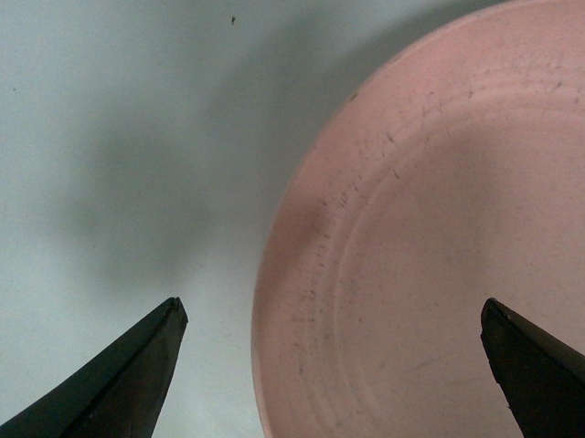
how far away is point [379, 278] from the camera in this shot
14.7 centimeters.
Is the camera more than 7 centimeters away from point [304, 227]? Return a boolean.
True
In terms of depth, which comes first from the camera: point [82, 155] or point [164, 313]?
Point [164, 313].
